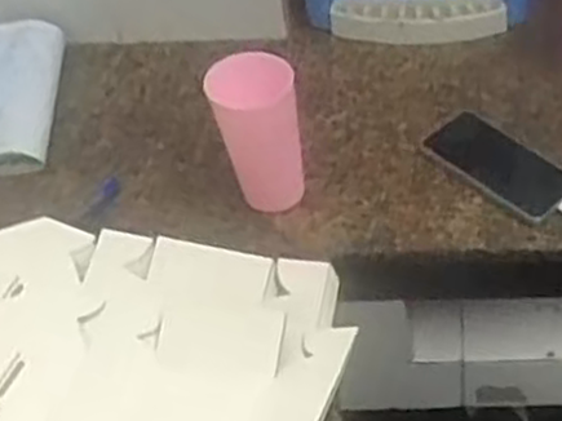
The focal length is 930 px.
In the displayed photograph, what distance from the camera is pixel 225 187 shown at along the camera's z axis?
3.254 ft

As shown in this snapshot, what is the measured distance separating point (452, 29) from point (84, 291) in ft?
1.705

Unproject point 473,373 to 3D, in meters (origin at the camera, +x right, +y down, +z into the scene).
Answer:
(0.224, 0.190, 1.056)

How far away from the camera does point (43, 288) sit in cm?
87.5

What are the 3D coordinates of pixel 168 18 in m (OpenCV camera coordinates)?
(-0.130, -0.237, 1.269)

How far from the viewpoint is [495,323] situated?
1.011 meters

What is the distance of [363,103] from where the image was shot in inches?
42.39

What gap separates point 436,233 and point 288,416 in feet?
0.870

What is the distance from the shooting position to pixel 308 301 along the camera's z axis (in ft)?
2.623

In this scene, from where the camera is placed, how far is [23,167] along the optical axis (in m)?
1.062

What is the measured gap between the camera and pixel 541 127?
98.9cm

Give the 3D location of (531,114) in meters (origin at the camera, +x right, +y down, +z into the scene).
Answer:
(0.275, -0.107, 1.005)

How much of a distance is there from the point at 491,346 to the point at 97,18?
2.170ft

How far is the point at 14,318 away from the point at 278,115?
0.291 m

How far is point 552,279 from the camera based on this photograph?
920mm

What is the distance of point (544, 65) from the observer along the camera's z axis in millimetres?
1068
